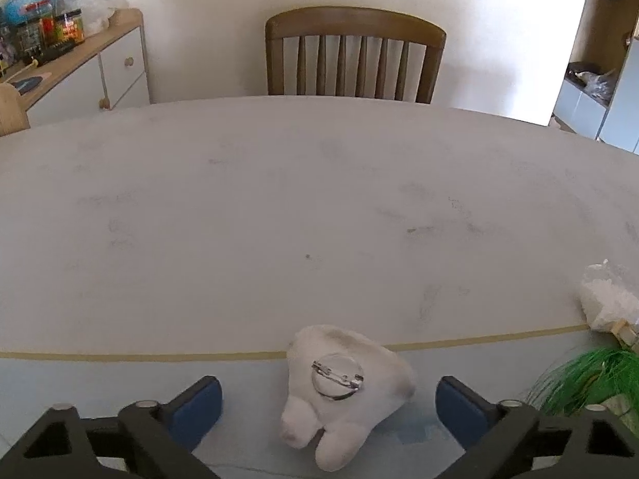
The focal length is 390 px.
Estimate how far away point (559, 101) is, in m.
2.285
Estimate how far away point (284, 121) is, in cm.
32.9
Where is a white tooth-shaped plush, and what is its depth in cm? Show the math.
Position in the image: (389, 384)
Endpoints: (287, 359), (376, 424)
Apparent size = sqrt((376 - 287)^2 + (424 - 359)^2) = 110 px
Real size: about 4.4 cm
Depth = focal length * real size / apparent size = 390 * 4.4 / 110 = 15.6 cm
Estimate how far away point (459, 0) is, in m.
0.789
